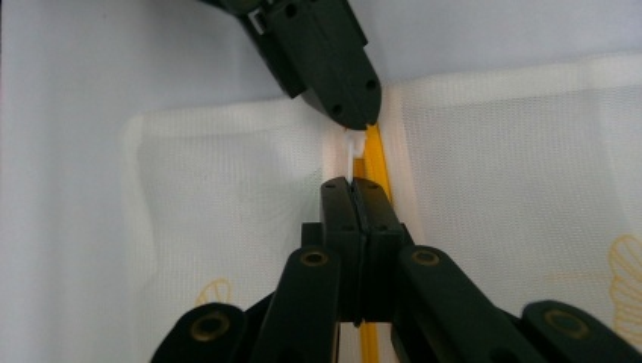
The distance from the surface at x=209, y=201 to the surface at x=641, y=112 is 5.9 in.
From the lens, the surface at x=265, y=20 is about 3.2 in away.
Along the viewing axis, the surface at x=395, y=153 lies beyond the surface at x=345, y=34 by 1.2 in.
Relative to the camera, the surface at x=480, y=38 sits at a depth of 4.6 in.
The scene depth at the surface at x=168, y=306 is 4.6 in.
